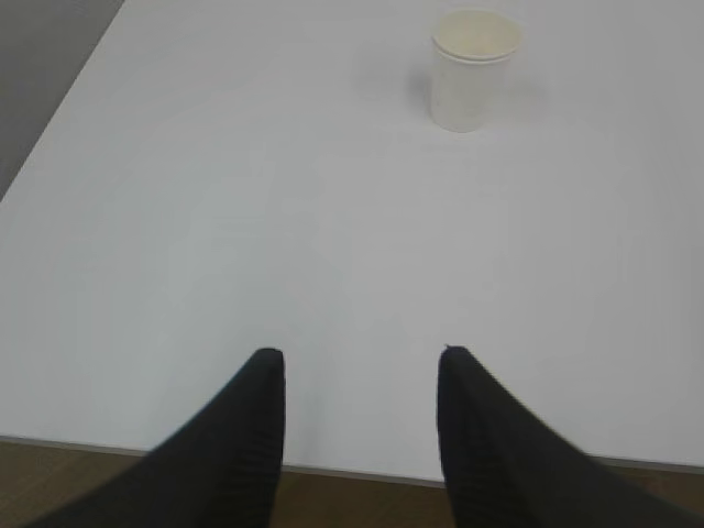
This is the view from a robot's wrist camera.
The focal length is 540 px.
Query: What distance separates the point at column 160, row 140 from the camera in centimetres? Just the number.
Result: 47.6
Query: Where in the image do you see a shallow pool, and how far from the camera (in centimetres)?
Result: not in frame
